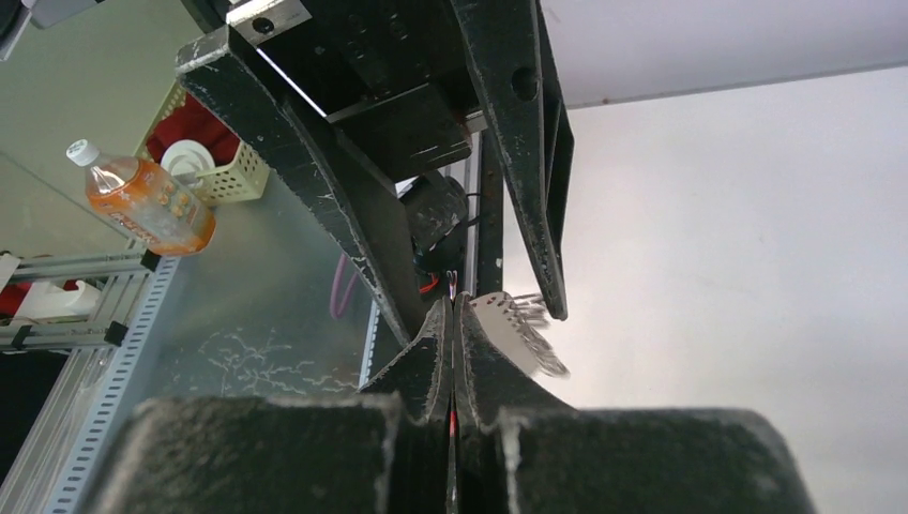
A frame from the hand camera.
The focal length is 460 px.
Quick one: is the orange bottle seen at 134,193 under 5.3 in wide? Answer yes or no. yes
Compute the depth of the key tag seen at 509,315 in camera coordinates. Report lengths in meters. 0.177 m
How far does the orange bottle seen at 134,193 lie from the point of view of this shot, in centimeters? 58.6 cm
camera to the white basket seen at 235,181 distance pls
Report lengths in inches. 27.2 in
